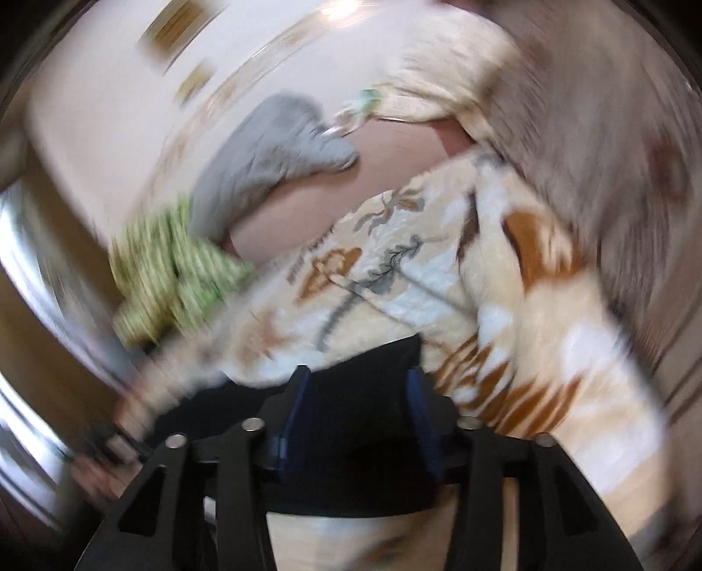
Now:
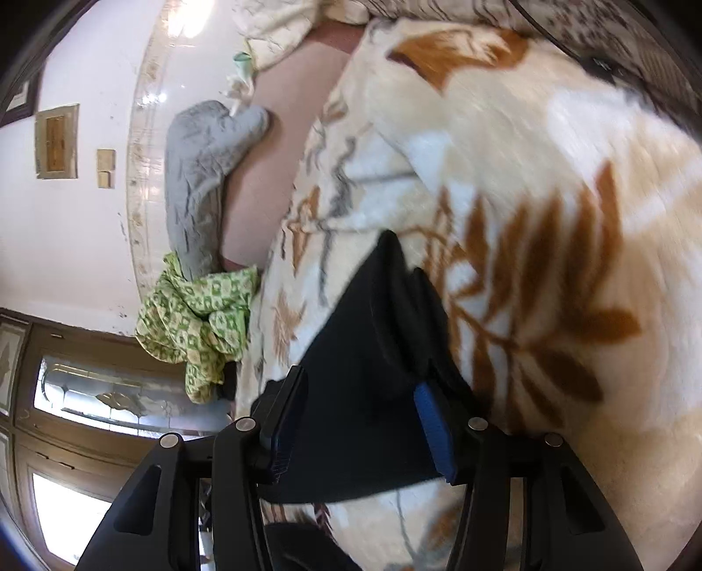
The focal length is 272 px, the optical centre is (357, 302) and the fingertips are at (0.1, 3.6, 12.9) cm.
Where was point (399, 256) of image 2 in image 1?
[417, 356]
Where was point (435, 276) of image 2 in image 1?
[441, 384]
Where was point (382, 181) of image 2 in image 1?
[429, 294]
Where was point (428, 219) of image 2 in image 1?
[454, 345]
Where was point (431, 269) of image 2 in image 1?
[439, 379]
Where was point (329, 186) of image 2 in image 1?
[374, 259]
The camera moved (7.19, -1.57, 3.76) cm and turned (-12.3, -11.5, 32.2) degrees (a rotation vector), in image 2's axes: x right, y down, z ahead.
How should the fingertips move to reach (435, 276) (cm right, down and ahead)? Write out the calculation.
Match in image 1: (441, 384)
Lens distortion: too large to triangulate
Depth by eye ~ 14.6 cm
Right of the camera ~ 4.3 cm
Down from the camera ~ -1.5 cm
From the fingertips = (right, down, depth) - fingertips = (4.3, -1.5, 14.6) - (0.1, 3.6, 12.9) = (4.2, -5.1, 1.7) cm
Would closing now pinch that exact spot? no
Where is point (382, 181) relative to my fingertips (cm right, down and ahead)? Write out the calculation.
Match in image 1: (429, 294)
Lens distortion: small
Corrected for the turn = (429, 294) rotated by (12.3, 11.5, -32.2) degrees = (459, 176)
Parallax in x = 459 - 382 = 77 px
Pixels from centre = 459 - 357 = 102 px
Depth = (focal length * move right - pixels from centre * move ahead) / parallax = (272 * 7.19 - 102 * 3.76) / 77 = (1955.68 - 383.52) / 77 = 1572.16 / 77 = 20.4 cm
Right of the camera ~ 2.0 cm
Down from the camera ~ -9.8 cm
From the fingertips = (right, down, depth) - fingertips = (2.0, -9.8, 20.4) - (0.1, 3.6, 12.9) = (1.9, -13.4, 7.5) cm
Would closing now pinch that exact spot? no
